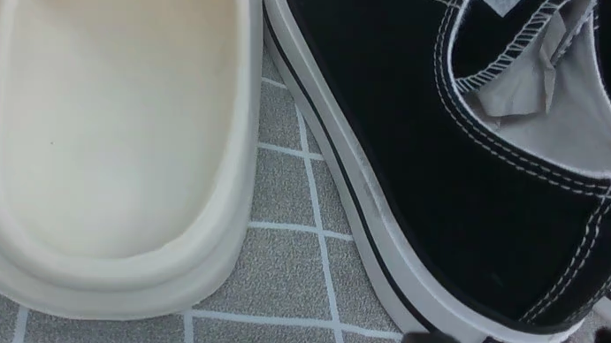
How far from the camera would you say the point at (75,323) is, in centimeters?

Estimated at 21.8 cm.

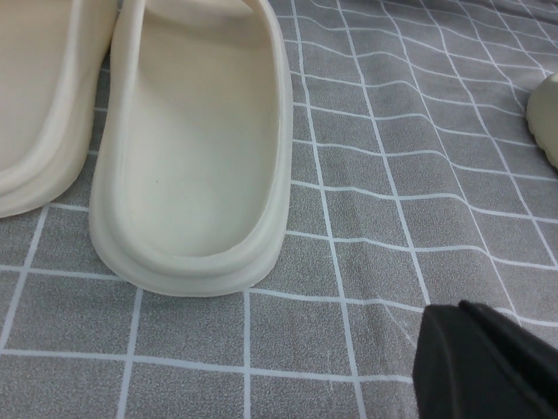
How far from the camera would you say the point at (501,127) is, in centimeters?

Estimated at 40.7 cm.

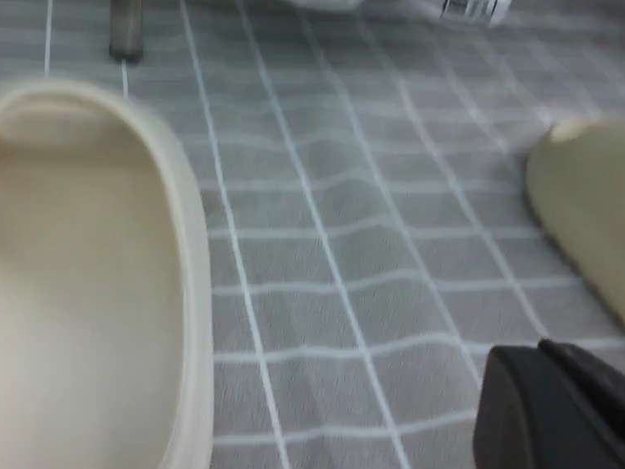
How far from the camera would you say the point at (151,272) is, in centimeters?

Estimated at 30.9 cm.

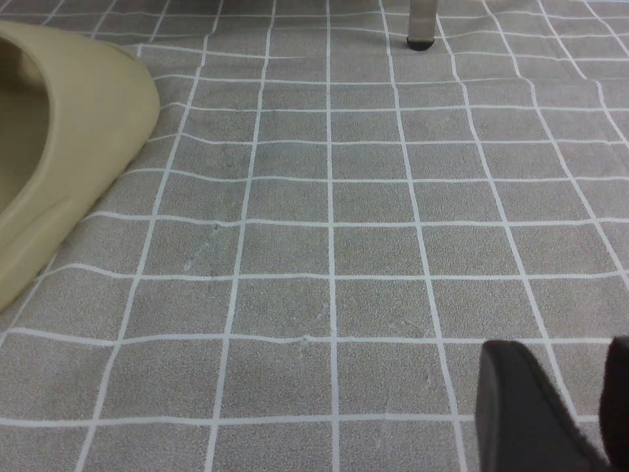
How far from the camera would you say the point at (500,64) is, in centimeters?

Estimated at 43.7 cm.

